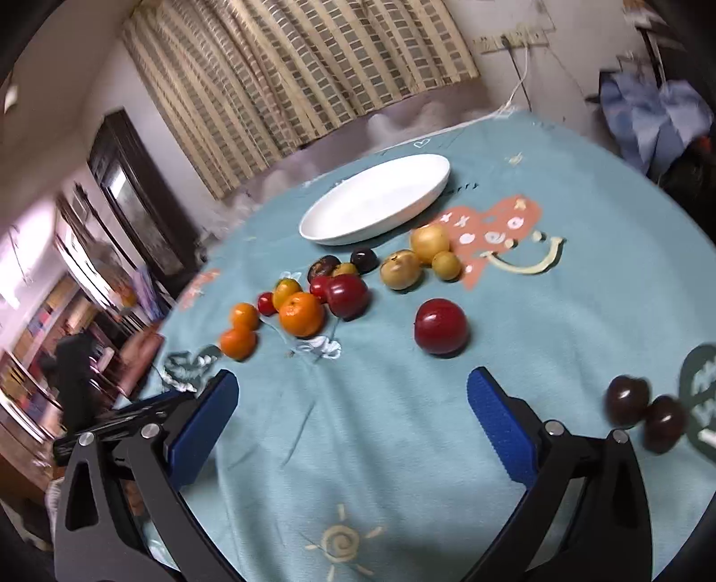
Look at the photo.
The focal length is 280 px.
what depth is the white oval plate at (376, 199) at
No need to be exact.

44 centimeters.

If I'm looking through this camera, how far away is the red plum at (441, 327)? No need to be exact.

17 centimeters.

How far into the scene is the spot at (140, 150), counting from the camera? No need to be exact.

119 centimeters.

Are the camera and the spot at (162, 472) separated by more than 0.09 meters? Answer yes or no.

No.

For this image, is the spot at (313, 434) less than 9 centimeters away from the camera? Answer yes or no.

No.

